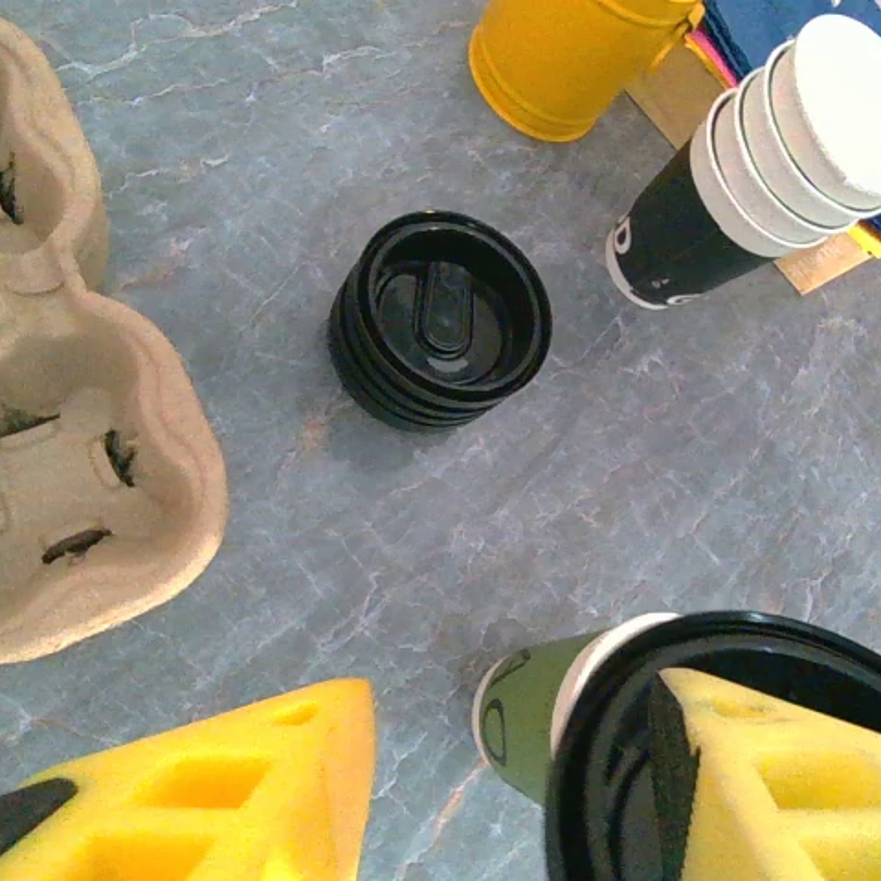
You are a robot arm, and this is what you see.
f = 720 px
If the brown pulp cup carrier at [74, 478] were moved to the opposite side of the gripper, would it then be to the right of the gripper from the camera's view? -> Yes
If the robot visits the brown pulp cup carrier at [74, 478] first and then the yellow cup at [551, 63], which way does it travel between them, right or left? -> Right
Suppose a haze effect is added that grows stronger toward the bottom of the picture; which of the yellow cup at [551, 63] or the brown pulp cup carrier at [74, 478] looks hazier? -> The brown pulp cup carrier
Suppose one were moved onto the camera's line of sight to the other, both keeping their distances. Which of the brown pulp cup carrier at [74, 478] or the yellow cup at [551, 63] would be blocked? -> The yellow cup
